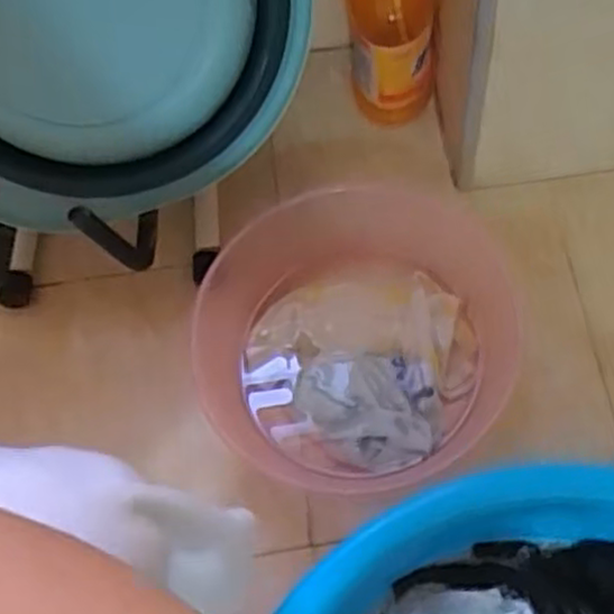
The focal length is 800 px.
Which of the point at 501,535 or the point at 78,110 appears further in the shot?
the point at 78,110

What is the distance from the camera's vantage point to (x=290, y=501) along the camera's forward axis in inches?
28.71

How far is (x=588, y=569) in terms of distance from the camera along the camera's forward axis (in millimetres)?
604

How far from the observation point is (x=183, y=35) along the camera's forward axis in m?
0.67

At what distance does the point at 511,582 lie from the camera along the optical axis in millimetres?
622

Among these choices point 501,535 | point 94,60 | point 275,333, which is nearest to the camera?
point 501,535

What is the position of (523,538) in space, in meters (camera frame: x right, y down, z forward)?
(0.167, 0.176, 0.618)

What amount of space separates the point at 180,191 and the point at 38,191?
120 millimetres

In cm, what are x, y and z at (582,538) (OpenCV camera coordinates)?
(21.0, 17.5, 60.9)

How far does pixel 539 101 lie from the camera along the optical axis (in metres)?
0.75

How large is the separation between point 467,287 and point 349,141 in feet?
0.79

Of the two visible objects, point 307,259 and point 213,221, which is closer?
point 307,259

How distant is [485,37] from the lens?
0.67m

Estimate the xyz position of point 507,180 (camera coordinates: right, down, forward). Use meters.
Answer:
(0.222, -0.141, 0.856)

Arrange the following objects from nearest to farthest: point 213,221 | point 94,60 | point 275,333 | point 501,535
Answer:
point 501,535 → point 94,60 → point 275,333 → point 213,221

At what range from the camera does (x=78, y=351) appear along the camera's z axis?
851 millimetres

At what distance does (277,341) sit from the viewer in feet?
2.55

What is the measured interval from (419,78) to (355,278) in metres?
0.24

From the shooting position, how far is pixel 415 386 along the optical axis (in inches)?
29.42

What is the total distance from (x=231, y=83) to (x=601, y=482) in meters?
0.43

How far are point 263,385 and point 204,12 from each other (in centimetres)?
34.0

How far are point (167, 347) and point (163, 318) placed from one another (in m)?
0.03

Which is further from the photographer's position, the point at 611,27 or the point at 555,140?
the point at 555,140
